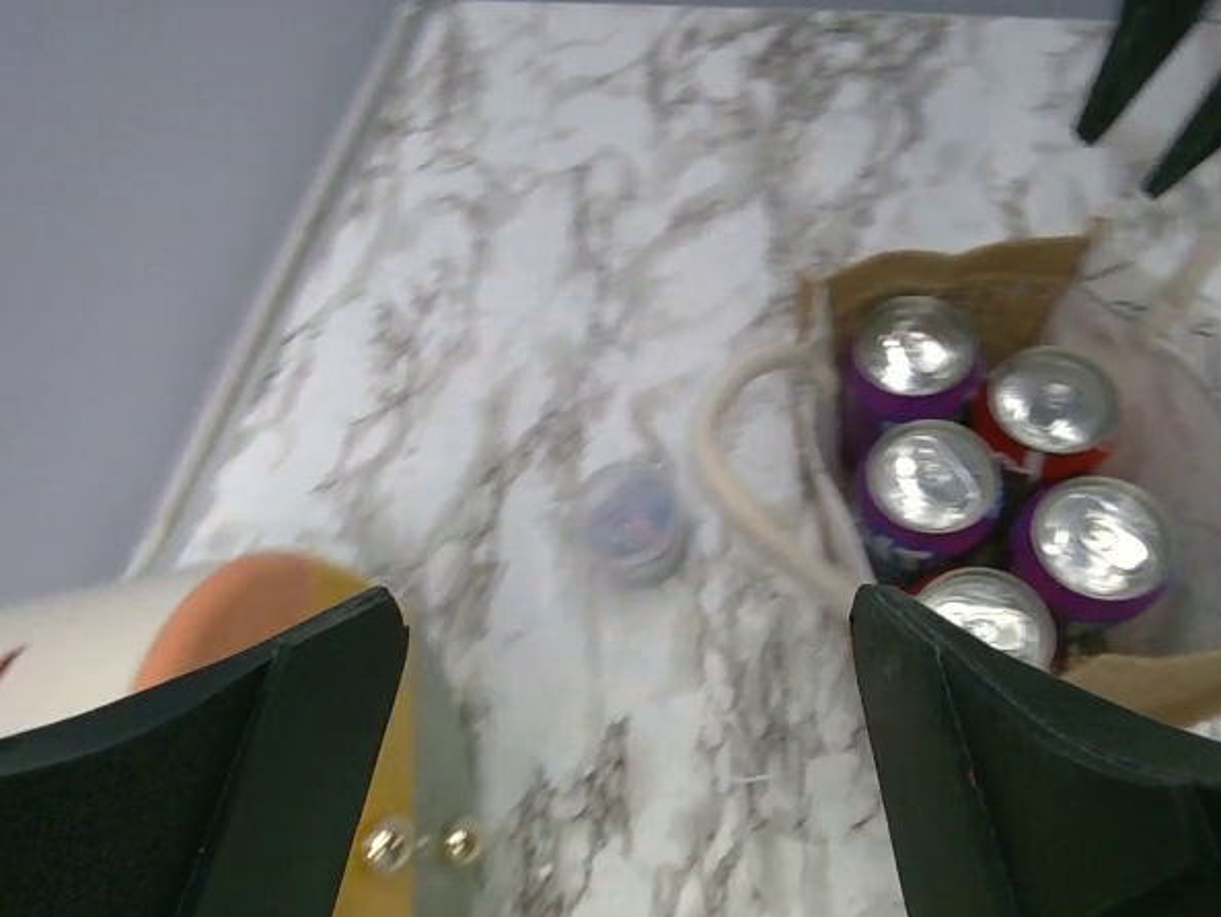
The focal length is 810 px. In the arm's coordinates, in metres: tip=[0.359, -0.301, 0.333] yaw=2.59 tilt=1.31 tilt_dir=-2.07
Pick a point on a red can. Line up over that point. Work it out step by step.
Red can: pixel (1049, 406)
Going straight down, the gripper lands at: (751, 778)
Offset right in the image ≈ 0.150 m
Offset up in the image ≈ 0.142 m
Image right, in the arm's axes = (cos(yaw), sin(yaw)) = (cos(2.59), sin(2.59)) = (-0.852, 0.524)
Image up, in the arm's axes = (-sin(yaw), cos(yaw)) = (-0.524, -0.852)
Move = offset right * image right + offset up * image up = 0.150 * (-0.852, 0.524) + 0.142 * (-0.524, -0.852) = (-0.202, -0.042) m
Target = tip + move = (0.359, -0.301) + (-0.202, -0.042) = (0.157, -0.343) m
Length of the move = sqrt((-0.202)^2 + (-0.042)^2) = 0.206 m
Lined up before moving (within 0.02 m)? 0.206 >= 0.02, so no
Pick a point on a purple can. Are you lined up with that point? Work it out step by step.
Purple can: pixel (915, 369)
Going straight down, the gripper lands at: (751, 778)
Offset right in the image ≈ 0.094 m
Offset up in the image ≈ 0.167 m
Image right, in the arm's axes = (cos(yaw), sin(yaw)) = (cos(2.59), sin(2.59)) = (-0.852, 0.524)
Image up, in the arm's axes = (-sin(yaw), cos(yaw)) = (-0.524, -0.852)
Move = offset right * image right + offset up * image up = 0.094 * (-0.852, 0.524) + 0.167 * (-0.524, -0.852) = (-0.168, -0.093) m
Target = tip + move = (0.359, -0.301) + (-0.168, -0.093) = (0.191, -0.394) m
Length of the move = sqrt((-0.168)^2 + (-0.093)^2) = 0.192 m
Lined up (within 0.02 m)? 0.192 >= 0.02, so no
